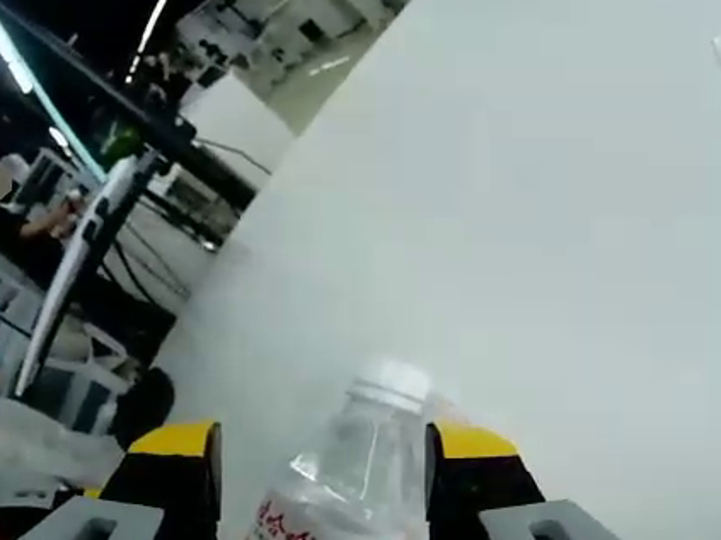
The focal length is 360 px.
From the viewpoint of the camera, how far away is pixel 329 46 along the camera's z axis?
350.1 cm

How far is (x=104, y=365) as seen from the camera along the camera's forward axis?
1182 millimetres

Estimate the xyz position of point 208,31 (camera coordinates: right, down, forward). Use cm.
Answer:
(-195.0, -325.3, 378.9)

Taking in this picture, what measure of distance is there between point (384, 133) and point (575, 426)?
278 millimetres

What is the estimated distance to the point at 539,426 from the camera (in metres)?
0.125

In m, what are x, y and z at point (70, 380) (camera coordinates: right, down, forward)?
(-1.157, 0.469, 1.066)

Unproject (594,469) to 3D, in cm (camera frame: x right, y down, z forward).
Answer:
(9.2, 7.5, 10.1)

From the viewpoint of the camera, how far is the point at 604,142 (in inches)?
6.61

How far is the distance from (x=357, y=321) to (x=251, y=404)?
97mm

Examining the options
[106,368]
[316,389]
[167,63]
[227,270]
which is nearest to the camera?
[316,389]

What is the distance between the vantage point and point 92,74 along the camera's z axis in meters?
0.310

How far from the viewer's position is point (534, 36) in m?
0.255

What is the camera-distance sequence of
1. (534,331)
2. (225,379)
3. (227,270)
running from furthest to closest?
(227,270)
(225,379)
(534,331)

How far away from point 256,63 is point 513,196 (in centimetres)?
469.3

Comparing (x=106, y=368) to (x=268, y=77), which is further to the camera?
(x=268, y=77)

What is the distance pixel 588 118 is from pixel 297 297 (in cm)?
24.0

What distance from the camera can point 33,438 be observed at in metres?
0.371

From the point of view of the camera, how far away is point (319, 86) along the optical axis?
113.23 inches

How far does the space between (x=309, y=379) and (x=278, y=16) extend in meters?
4.661

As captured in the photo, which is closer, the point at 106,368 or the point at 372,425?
the point at 372,425

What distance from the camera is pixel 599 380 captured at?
11.9 cm

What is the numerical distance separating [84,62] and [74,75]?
0.023m

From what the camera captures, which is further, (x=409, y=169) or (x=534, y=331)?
(x=409, y=169)
